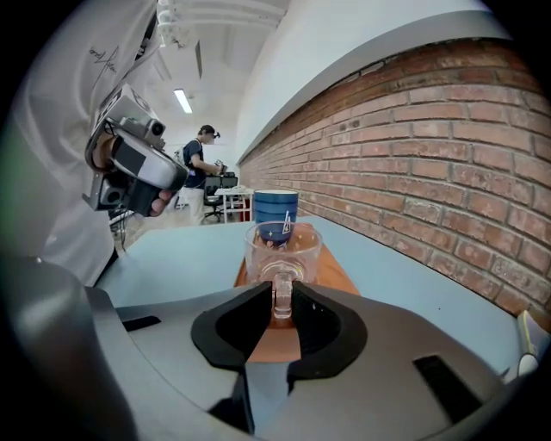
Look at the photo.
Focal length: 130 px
the blue mug at (276, 207) depth value:
19.1 cm.
range to the surface at (386, 226):
36.1 cm.
Euclidean the surface at (386, 226)–the blue mug at (276, 207):
39.5 cm.
the surface at (191, 282) distance to camera:
20.4 cm.
less depth (the surface at (170, 245) vs the surface at (259, 158)):
The surface at (170, 245).
depth at the surface at (249, 149):
191.3 cm.
